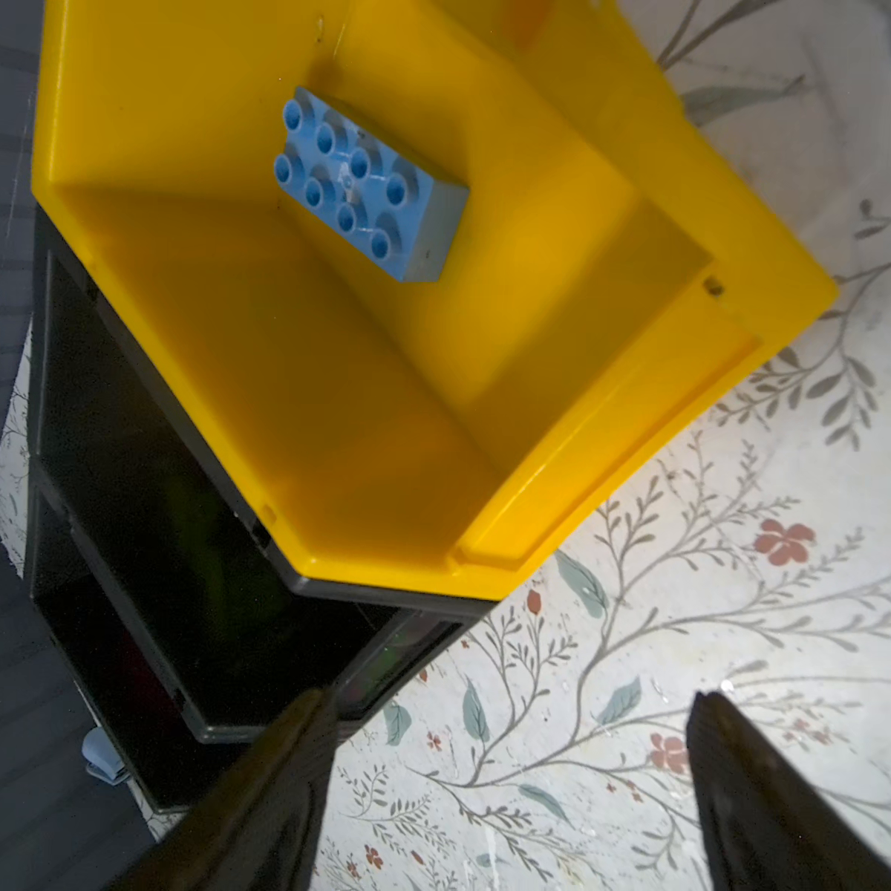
The horizontal and vertical correction to target the yellow bin at (x=597, y=431) is 1.8 centimeters right and 3.6 centimeters up.
Counting only the direction the gripper points, the yellow bin at (x=597, y=431) is ahead of the jaw tips by 4.5 centimeters.
